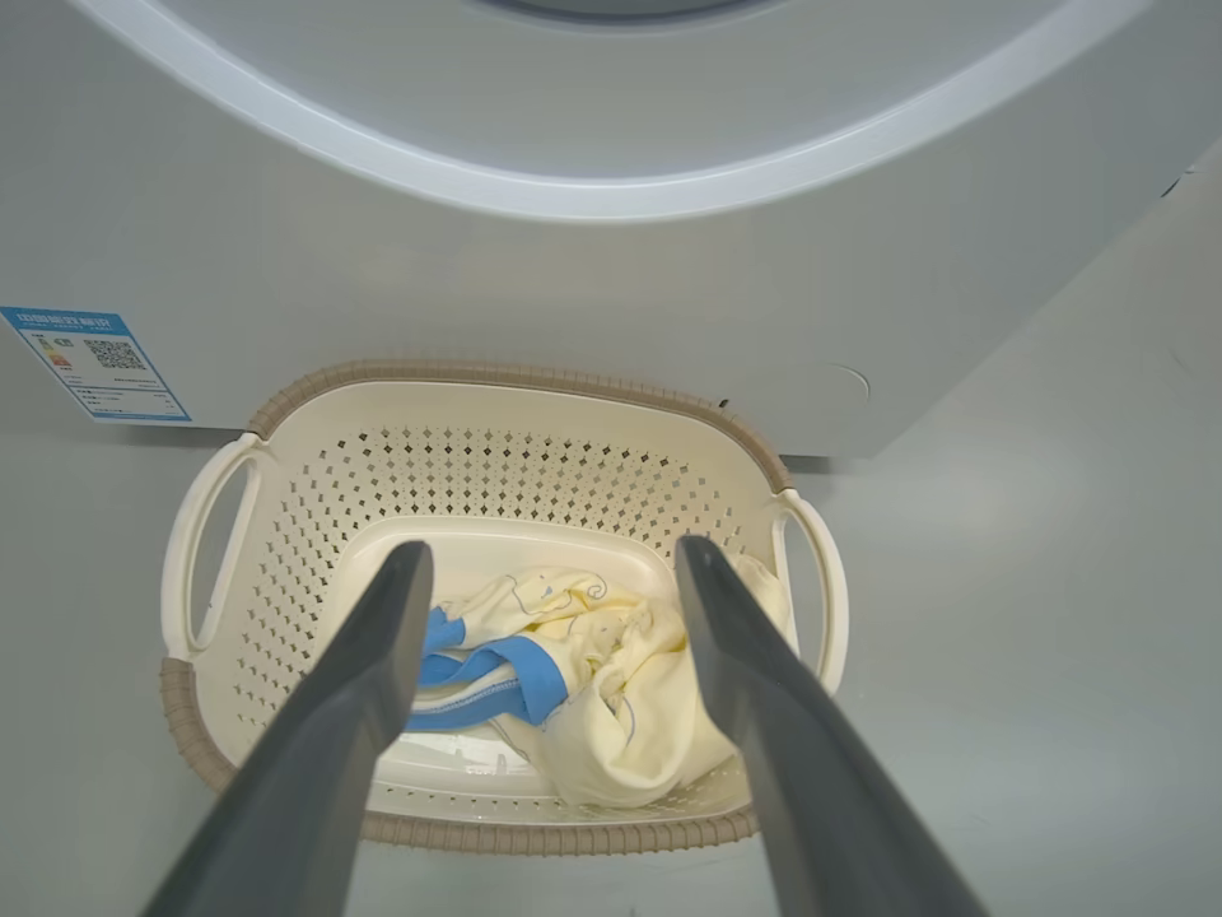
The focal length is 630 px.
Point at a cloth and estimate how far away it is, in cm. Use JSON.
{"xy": [556, 653], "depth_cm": 30.4}
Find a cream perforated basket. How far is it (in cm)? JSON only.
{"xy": [527, 466], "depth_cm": 34.0}
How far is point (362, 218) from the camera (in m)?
0.231
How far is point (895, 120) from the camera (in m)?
0.223
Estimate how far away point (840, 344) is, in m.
0.336
